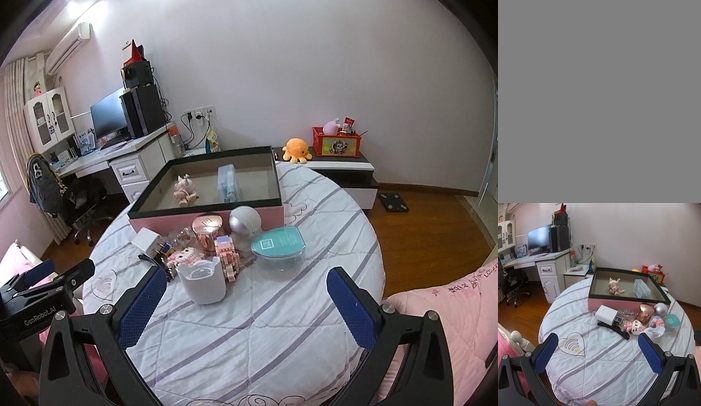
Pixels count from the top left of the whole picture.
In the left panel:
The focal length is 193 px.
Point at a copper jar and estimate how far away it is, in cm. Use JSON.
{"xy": [206, 233], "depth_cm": 25.8}
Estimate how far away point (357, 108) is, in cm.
110.9
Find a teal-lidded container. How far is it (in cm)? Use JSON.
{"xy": [278, 247], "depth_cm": 23.6}
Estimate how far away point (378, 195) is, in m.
1.378
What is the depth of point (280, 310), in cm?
20.0
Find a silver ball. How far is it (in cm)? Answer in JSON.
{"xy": [244, 221], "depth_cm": 25.0}
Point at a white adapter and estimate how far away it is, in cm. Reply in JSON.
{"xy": [146, 238], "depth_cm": 28.1}
